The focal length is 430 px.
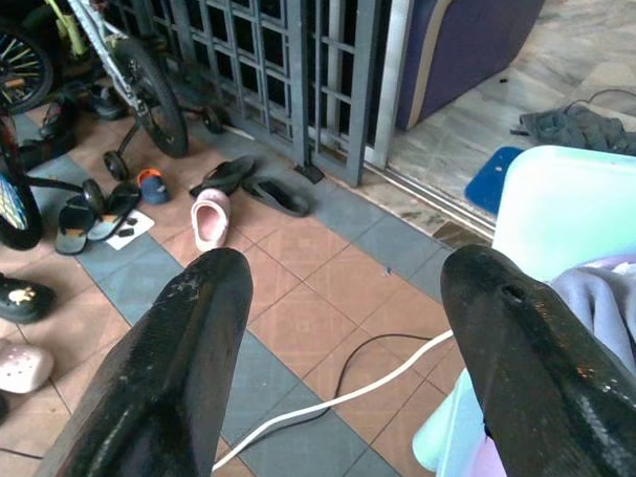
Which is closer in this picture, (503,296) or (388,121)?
(503,296)

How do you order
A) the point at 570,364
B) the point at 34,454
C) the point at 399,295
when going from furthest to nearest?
the point at 399,295
the point at 34,454
the point at 570,364

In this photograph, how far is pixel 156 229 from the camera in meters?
1.148

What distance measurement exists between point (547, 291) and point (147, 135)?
1503mm

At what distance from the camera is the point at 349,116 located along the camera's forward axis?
3.640 ft

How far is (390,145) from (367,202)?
195 mm

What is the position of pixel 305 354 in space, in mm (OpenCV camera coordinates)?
(-26, 247, 909)

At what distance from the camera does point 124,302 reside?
39.43 inches

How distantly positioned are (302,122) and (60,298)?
754 millimetres

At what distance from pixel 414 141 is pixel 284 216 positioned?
0.506 meters

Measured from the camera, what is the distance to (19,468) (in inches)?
30.45

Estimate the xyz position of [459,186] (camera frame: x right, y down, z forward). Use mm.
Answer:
(404, -149, 1215)

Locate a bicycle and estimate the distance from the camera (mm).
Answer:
(44, 73), 1399 mm

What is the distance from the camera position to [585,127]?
1.311m

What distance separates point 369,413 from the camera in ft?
2.703

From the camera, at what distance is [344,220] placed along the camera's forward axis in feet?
3.778

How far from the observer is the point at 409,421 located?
0.813 m

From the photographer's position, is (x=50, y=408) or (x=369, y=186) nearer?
(x=50, y=408)
